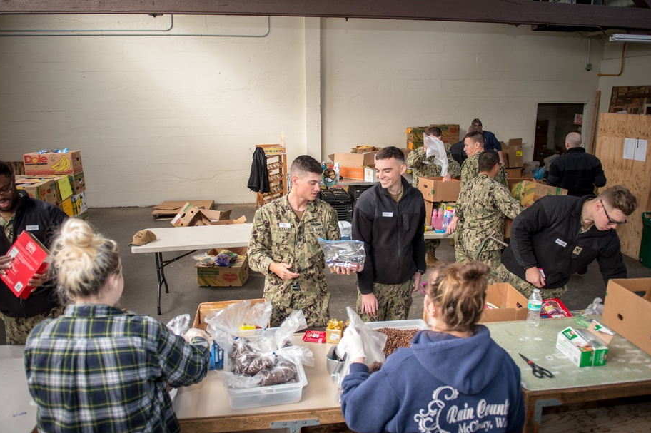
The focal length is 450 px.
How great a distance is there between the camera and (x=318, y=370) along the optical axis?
209 centimetres

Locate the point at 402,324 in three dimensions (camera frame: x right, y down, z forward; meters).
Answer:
(0.41, 0.58, 2.41)

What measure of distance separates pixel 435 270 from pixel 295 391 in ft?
2.72

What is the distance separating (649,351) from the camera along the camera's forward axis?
212 cm

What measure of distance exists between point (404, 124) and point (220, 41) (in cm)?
372

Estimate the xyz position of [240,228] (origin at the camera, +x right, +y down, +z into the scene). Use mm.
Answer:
(-921, 132, 4933)

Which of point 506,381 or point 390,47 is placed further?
point 390,47

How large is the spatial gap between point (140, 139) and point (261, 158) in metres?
2.64

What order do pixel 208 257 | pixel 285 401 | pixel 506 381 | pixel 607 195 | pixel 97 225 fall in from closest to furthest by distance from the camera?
pixel 506 381 < pixel 285 401 < pixel 607 195 < pixel 208 257 < pixel 97 225

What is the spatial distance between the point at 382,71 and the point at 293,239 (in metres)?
6.60

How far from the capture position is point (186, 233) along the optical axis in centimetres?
482

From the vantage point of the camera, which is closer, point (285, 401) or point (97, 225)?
point (285, 401)

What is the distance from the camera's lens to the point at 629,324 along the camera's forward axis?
2.23m

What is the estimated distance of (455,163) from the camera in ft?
20.4

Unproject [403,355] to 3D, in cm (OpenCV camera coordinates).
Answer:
(23, 41, 134)

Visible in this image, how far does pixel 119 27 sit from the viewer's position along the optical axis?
26.0ft

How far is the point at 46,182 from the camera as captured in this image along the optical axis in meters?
4.58

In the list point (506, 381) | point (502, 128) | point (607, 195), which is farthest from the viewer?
point (502, 128)

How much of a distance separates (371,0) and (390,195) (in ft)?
9.54

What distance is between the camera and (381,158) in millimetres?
2835

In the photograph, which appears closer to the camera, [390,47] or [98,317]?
[98,317]

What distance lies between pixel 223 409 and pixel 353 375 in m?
0.66

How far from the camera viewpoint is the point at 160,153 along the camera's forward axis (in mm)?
8484
